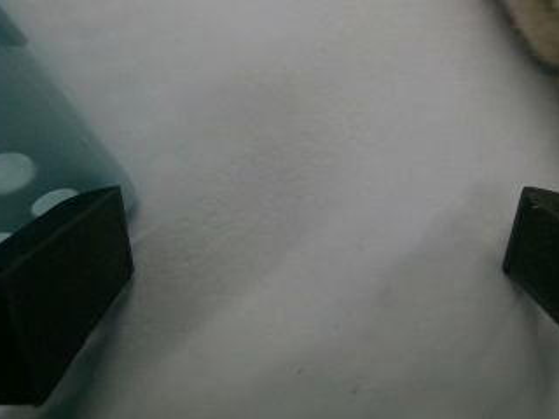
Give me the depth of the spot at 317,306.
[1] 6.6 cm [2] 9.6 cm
2

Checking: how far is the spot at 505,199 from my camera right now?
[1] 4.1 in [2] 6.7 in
1

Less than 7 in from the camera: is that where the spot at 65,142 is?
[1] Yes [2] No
1

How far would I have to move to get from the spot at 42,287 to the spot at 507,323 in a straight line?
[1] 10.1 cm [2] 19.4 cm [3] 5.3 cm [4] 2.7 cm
1

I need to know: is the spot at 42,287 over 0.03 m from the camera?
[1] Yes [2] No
1

